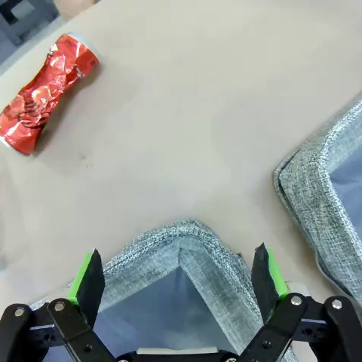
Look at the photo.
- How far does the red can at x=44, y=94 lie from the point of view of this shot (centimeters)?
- I'd say 22.8 centimeters.
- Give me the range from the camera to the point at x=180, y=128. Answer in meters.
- It's roughly 0.251 meters from the lens.
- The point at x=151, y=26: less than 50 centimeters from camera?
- yep
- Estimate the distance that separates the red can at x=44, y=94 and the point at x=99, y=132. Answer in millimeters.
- roughly 66 millimeters
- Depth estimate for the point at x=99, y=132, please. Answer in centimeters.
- Its depth is about 25.8 centimeters.
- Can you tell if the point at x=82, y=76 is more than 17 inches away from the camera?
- nope
